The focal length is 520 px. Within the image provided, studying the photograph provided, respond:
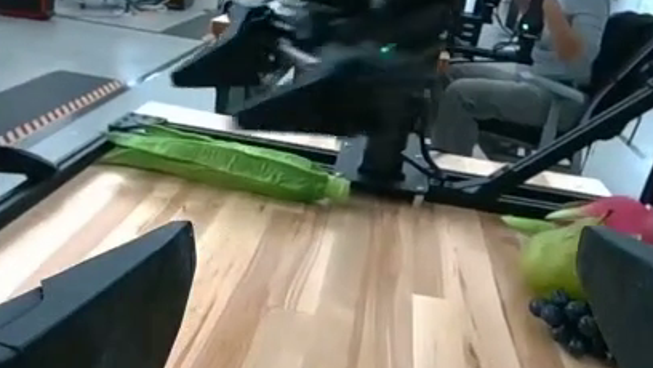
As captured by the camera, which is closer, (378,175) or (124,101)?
(378,175)

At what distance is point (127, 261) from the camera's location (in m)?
0.09

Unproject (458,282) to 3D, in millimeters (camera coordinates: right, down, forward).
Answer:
(136, 101, 533)

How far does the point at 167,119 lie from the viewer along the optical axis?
2.585ft

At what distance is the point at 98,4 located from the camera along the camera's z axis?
17.193 ft

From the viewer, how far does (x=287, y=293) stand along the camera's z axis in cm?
48.8

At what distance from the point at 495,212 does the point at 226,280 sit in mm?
368

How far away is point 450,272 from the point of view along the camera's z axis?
0.55m

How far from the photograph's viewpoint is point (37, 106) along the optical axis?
2955mm

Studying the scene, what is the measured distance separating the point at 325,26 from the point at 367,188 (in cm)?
34.9

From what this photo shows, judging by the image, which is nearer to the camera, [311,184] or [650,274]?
[650,274]

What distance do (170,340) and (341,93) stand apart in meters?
0.24

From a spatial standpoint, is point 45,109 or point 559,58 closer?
point 559,58

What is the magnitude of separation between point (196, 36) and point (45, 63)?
4.660 ft

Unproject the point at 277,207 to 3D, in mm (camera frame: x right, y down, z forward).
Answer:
(-58, 27, 628)

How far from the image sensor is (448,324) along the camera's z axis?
47.5 cm

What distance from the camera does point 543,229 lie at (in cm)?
62.4
